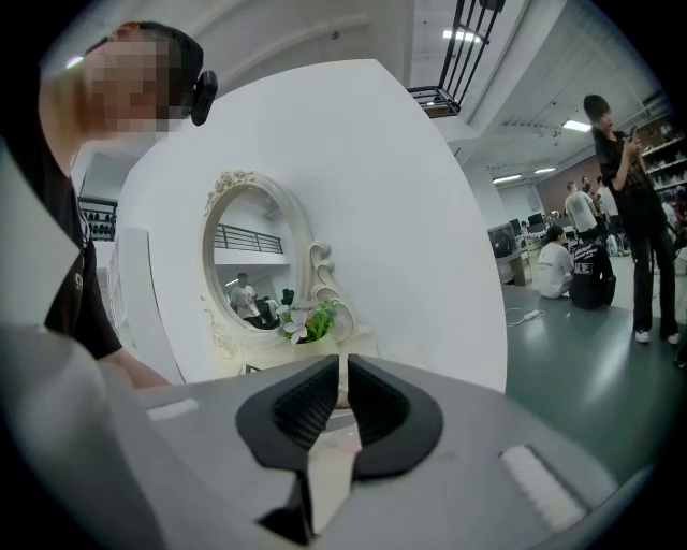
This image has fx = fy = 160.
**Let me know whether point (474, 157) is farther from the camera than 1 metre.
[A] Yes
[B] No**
[A]

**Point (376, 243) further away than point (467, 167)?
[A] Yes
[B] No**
[B]

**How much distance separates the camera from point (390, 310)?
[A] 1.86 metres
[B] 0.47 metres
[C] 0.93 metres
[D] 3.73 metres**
[B]

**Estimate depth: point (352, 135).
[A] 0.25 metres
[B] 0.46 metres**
[B]

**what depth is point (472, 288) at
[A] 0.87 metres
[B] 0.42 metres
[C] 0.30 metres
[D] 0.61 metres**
[B]

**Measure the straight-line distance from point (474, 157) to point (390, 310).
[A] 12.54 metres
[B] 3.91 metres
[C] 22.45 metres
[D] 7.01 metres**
[B]

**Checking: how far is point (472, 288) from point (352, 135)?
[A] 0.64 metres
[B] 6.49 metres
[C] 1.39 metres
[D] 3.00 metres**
[A]

